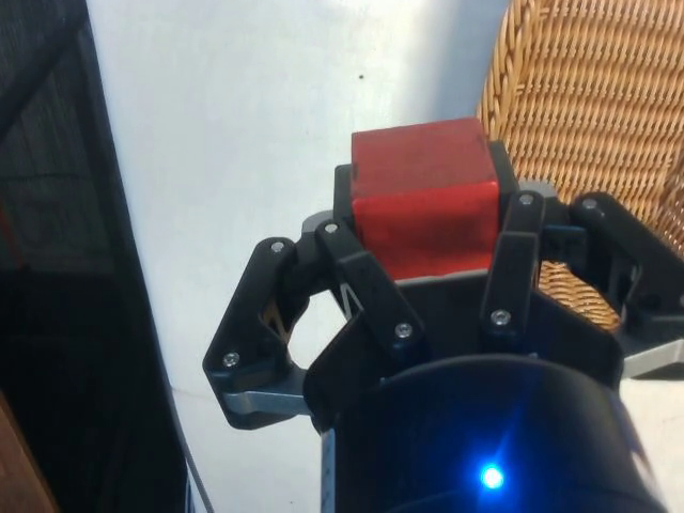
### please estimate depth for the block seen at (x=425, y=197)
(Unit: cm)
18.2cm

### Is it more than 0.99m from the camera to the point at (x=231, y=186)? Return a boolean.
False

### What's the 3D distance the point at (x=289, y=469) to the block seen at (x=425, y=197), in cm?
65.2cm

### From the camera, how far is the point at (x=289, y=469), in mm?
774mm

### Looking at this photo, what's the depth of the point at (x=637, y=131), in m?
0.443m

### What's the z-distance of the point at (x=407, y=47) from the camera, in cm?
41.0cm

